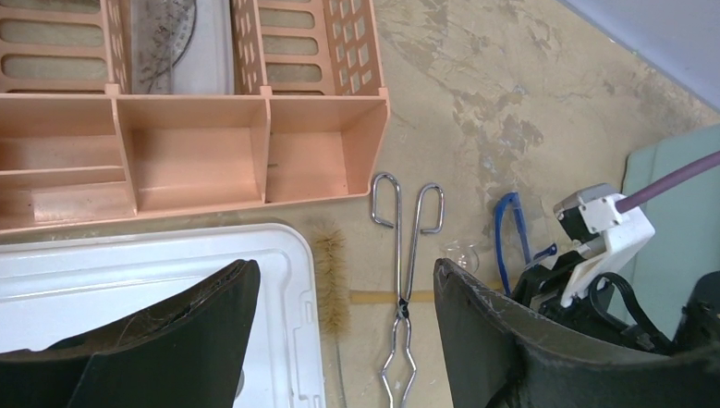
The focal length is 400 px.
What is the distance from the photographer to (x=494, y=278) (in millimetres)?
404

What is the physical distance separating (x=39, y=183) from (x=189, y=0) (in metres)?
0.153

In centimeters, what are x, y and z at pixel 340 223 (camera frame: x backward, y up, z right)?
(-34.3, -1.7, -1.6)

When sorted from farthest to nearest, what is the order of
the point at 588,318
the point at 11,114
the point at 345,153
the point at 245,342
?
the point at 345,153, the point at 588,318, the point at 11,114, the point at 245,342

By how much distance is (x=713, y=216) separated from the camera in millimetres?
373

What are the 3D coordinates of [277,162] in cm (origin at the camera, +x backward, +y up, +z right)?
(-32.4, 3.4, -6.7)

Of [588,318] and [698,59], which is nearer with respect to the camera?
[588,318]

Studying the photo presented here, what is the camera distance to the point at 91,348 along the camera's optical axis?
0.225ft

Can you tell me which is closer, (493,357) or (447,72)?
(493,357)

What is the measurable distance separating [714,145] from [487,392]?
0.476 metres

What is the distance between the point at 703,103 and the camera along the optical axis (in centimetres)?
59.7

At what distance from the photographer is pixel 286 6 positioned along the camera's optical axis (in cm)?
33.6

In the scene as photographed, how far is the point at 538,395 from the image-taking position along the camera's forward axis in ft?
0.205

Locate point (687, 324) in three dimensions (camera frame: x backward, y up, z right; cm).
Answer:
(-19.1, -5.9, 16.1)

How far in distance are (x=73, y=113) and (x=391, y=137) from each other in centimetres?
24.2

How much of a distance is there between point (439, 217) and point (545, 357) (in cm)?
32.6

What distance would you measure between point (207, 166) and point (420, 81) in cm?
22.0

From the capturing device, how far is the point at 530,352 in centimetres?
6.6

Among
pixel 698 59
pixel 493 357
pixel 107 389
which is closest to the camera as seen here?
pixel 107 389

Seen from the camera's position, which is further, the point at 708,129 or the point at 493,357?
the point at 708,129

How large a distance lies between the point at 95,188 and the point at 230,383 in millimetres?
210

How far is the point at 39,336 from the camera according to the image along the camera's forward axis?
0.808 ft

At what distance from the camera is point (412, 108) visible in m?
0.383
